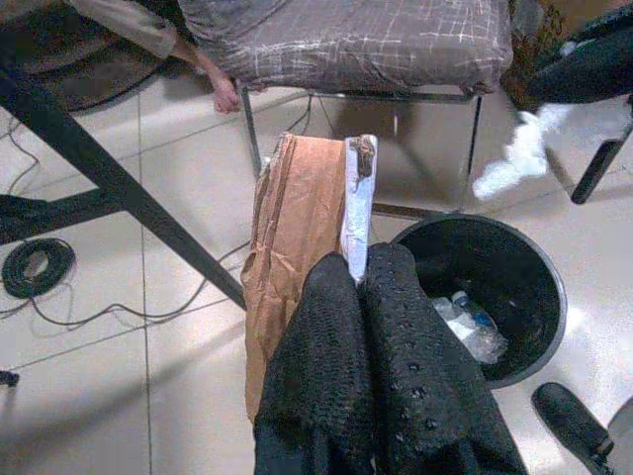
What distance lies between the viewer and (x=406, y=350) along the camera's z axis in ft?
0.202

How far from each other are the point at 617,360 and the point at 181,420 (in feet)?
2.554

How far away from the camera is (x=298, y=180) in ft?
0.378

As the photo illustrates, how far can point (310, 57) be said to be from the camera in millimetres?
581

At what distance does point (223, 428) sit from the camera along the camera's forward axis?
736 millimetres

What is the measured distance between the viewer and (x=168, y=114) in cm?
116.0

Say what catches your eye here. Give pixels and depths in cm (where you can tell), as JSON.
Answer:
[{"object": "white tissue", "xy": [514, 159]}, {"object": "bin", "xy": [530, 283], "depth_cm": 57.2}]

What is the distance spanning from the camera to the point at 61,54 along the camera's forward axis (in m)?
1.032

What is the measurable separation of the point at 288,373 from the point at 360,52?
567 millimetres

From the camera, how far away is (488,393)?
0.200 ft

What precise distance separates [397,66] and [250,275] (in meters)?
0.505

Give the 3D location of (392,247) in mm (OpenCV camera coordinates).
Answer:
(19, 3, 104)

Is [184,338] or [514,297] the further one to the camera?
[184,338]

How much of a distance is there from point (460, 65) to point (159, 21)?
0.777 meters

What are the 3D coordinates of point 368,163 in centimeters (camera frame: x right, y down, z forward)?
(1.1, -1.6, 9.3)

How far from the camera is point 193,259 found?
548mm

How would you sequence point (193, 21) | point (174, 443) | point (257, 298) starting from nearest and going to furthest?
point (257, 298)
point (193, 21)
point (174, 443)
